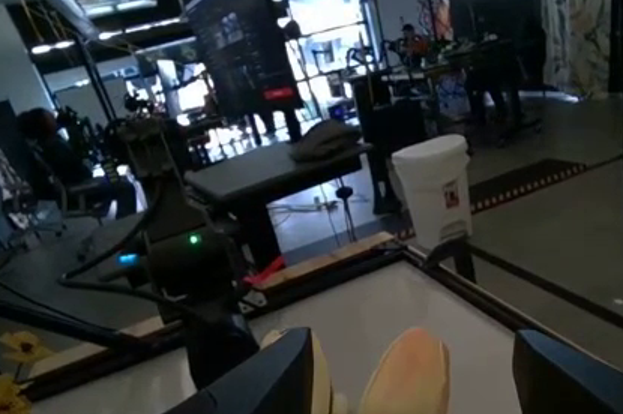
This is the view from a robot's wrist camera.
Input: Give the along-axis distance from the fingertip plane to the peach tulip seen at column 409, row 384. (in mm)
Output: About 61 mm, forward only.
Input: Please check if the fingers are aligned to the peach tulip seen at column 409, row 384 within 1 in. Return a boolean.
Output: False
